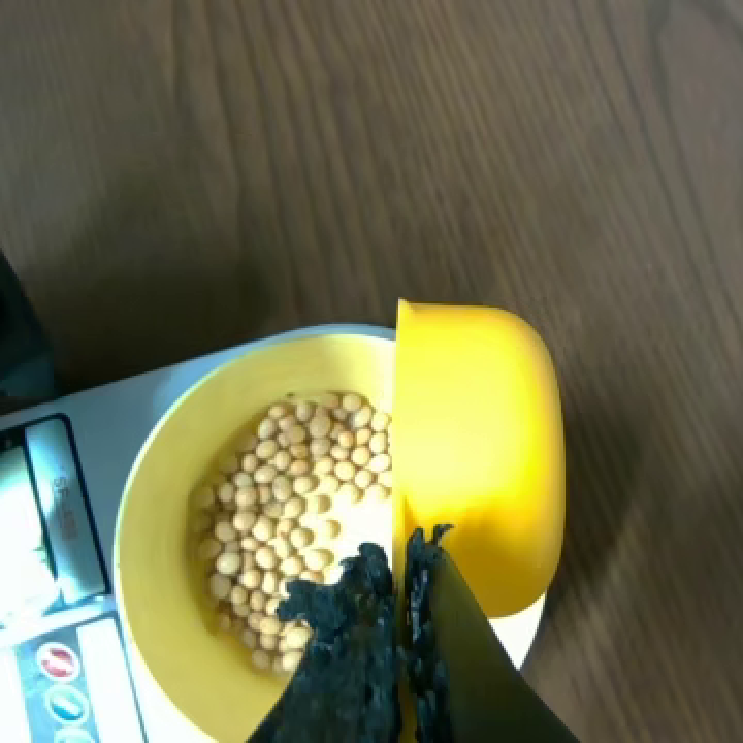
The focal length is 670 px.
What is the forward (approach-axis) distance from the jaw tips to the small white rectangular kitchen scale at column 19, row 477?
The fingertips would come level with the small white rectangular kitchen scale at column 19, row 477 after a forward move of 0.130 metres.

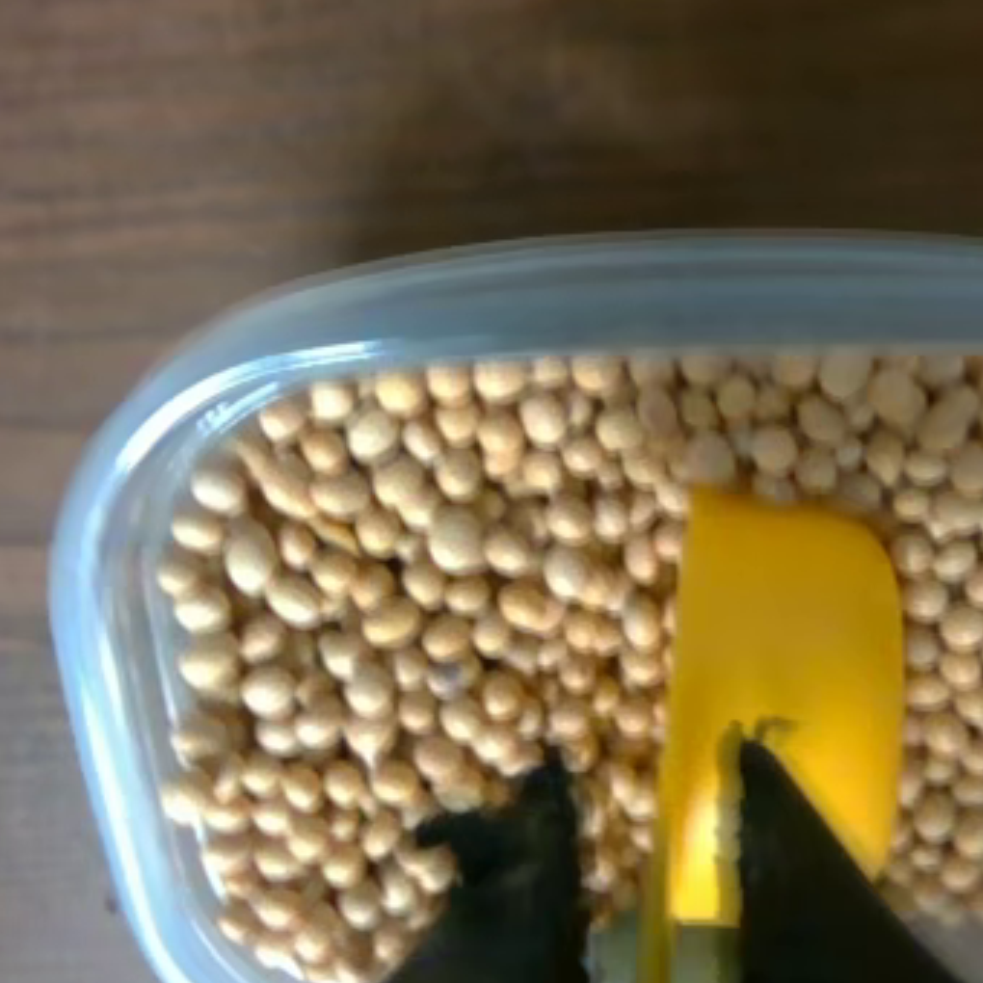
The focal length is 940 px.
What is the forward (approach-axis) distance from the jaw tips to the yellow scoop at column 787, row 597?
The fingertips would come level with the yellow scoop at column 787, row 597 after a forward move of 0.033 metres.

